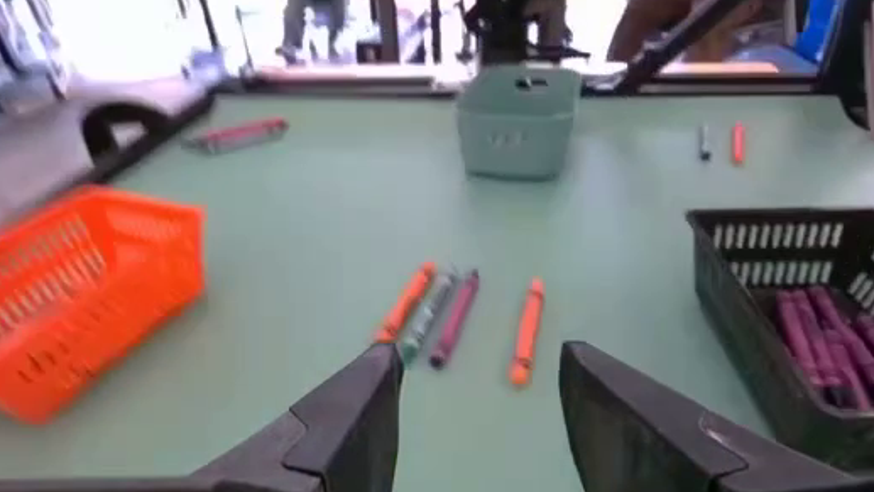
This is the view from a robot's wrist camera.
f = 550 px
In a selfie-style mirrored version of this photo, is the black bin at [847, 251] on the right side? No.
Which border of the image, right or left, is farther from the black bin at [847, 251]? Left.
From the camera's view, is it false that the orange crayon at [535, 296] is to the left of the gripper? Yes.
